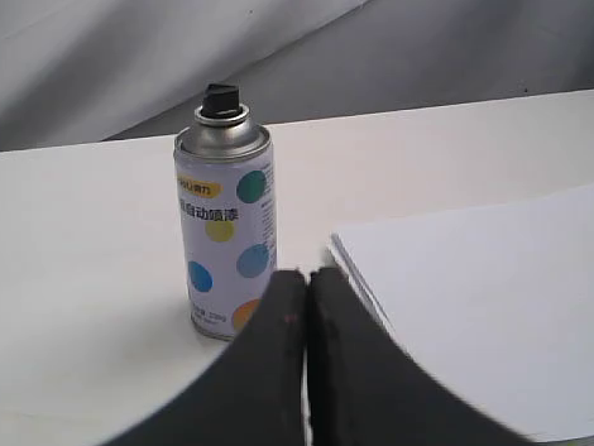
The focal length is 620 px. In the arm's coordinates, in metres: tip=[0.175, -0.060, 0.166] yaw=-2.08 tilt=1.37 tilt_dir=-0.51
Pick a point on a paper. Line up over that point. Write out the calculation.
Paper: at (555, 308)
Going straight down, the gripper lands: below the image
Offset right in the image ≈ 0.172 m
Offset up in the image ≈ 0.222 m
Image right, in the arm's axes = (cos(yaw), sin(yaw)) = (cos(-2.08), sin(-2.08)) = (-0.487, -0.873)
Image up, in the arm's axes = (-sin(yaw), cos(yaw)) = (0.873, -0.487)
Move = offset right × image right + offset up × image up = 0.172 × (-0.487, -0.873) + 0.222 × (0.873, -0.487) = (0.110, -0.258) m
Target = tip + move = (0.175, -0.060) + (0.110, -0.258) = (0.285, -0.318) m
Length of the move = √(0.110² + (-0.258)²) = 0.280 m
Lined up before the move (within 0.02 m)? 0.280 ≥ 0.02, so no
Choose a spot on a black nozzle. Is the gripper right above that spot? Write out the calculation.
Black nozzle: at (221, 100)
Going straight down, the gripper lands: below the image
Offset right in the image ≈ -0.046 m
Offset up in the image ≈ 0.236 m
Image right, in the arm's axes = (cos(yaw), sin(yaw)) = (cos(-2.08), sin(-2.08)) = (-0.487, -0.873)
Image up, in the arm's axes = (-sin(yaw), cos(yaw)) = (0.873, -0.487)
Move = offset right × image right + offset up × image up = -0.046 × (-0.487, -0.873) + 0.236 × (0.873, -0.487) = (0.228, -0.075) m
Target = tip + move = (0.175, -0.060) + (0.228, -0.075) = (0.403, -0.135) m
Length of the move = √(0.228² + (-0.075)²) = 0.240 m
Lined up (within 0.02 m)? 0.240 ≥ 0.02, so no
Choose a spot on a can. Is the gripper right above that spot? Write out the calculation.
Can: at (224, 153)
Going straight down, the gripper lands: below the image
Offset right in the image ≈ -0.043 m
Offset up in the image ≈ 0.215 m
Image right, in the arm's axes = (cos(yaw), sin(yaw)) = (cos(-2.08), sin(-2.08)) = (-0.487, -0.873)
Image up, in the arm's axes = (-sin(yaw), cos(yaw)) = (0.873, -0.487)
Move = offset right × image right + offset up × image up = -0.043 × (-0.487, -0.873) + 0.215 × (0.873, -0.487) = (0.209, -0.067) m
Target = tip + move = (0.175, -0.060) + (0.209, -0.067) = (0.384, -0.127) m
Length of the move = √(0.209² + (-0.067)²) = 0.219 m
Lined up (within 0.02 m)? 0.219 ≥ 0.02, so no
